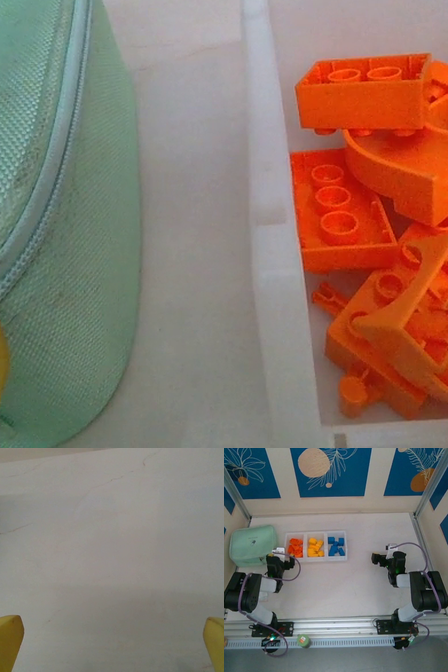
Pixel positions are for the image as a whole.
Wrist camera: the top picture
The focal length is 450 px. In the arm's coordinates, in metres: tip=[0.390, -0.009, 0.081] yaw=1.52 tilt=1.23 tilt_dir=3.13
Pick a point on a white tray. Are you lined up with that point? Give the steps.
White tray: at (267, 186)
Going straight down, the gripper lands at: (255, 429)
Gap right in the picture ≈ 0.012 m
Gap up in the picture ≈ 0.030 m
Picture right, in the arm's axes = (cos(yaw), sin(yaw)) = (cos(1.52), sin(1.52)) = (0.051, 0.999)
Picture up, in the arm's axes = (-sin(yaw), cos(yaw)) = (-0.999, 0.051)
Move = gap right * picture right + gap up * picture up = 0.012 * (0.051, 0.999) + 0.030 * (-0.999, 0.051) = (-0.029, 0.014) m
Target = tip + move = (0.390, -0.009) + (-0.029, 0.014) = (0.361, 0.005) m
Distance to move = sqrt((-0.029)^2 + 0.014^2) = 0.032 m
Lined up (within 0.02 m)? 0.032 >= 0.02, so no
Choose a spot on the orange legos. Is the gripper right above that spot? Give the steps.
Orange legos: at (405, 230)
Going straight down, the gripper lands at: (255, 429)
Gap right in the picture ≈ 0.056 m
Gap up in the picture ≈ 0.052 m
Picture right, in the arm's axes = (cos(yaw), sin(yaw)) = (cos(1.52), sin(1.52)) = (0.051, 0.999)
Picture up, in the arm's axes = (-sin(yaw), cos(yaw)) = (-0.999, 0.051)
Move = gap right * picture right + gap up * picture up = 0.056 * (0.051, 0.999) + 0.052 * (-0.999, 0.051) = (-0.049, 0.059) m
Target = tip + move = (0.390, -0.009) + (-0.049, 0.059) = (0.341, 0.050) m
Distance to move = sqrt((-0.049)^2 + 0.059^2) = 0.077 m
Lined up (within 0.02 m)? 0.077 >= 0.02, so no
